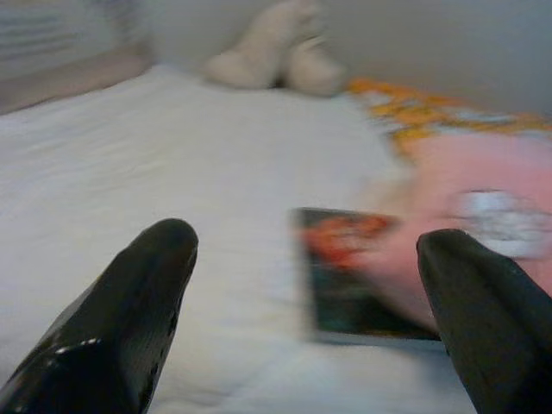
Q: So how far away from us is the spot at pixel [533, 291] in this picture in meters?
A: 0.067
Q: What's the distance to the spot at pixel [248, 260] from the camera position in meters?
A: 0.391
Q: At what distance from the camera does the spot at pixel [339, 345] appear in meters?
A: 0.311
